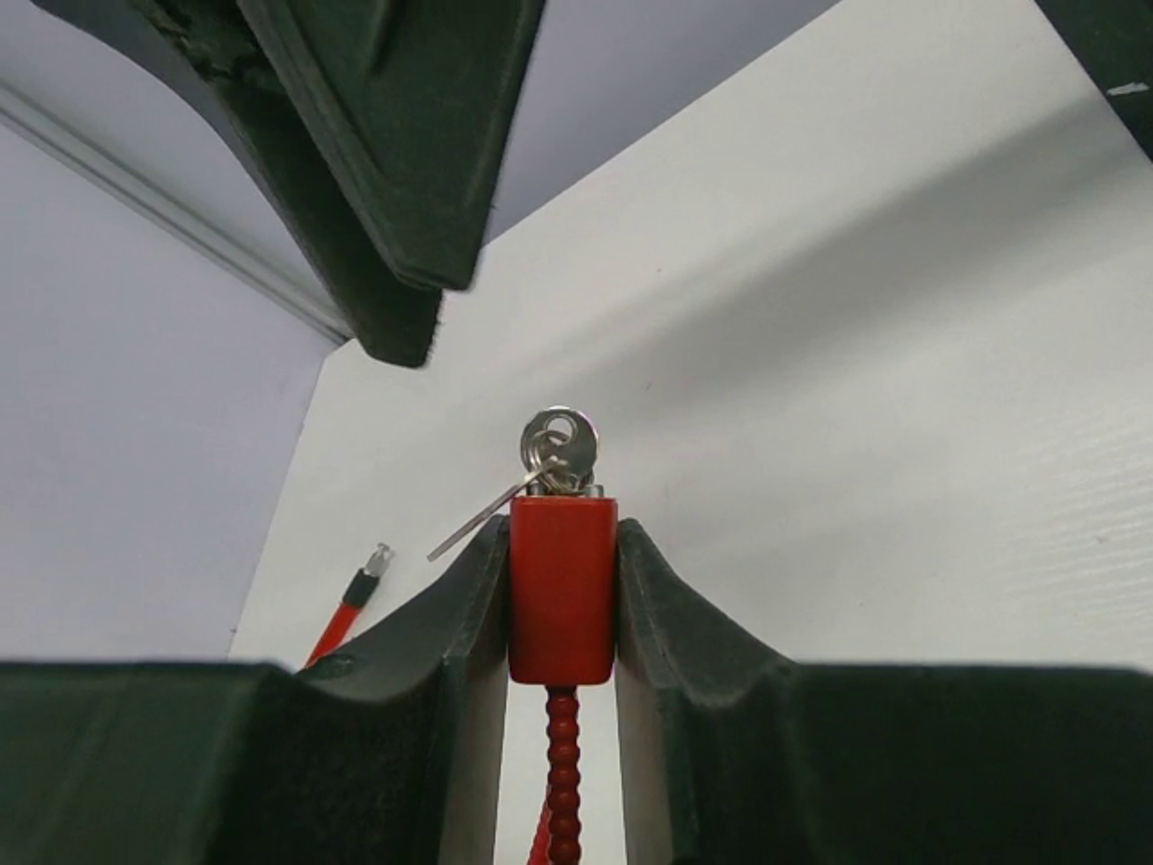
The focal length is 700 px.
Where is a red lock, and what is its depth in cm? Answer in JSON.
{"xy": [562, 545], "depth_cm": 11.2}
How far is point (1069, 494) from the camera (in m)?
0.245
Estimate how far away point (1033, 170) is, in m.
0.317
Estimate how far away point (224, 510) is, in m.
0.652
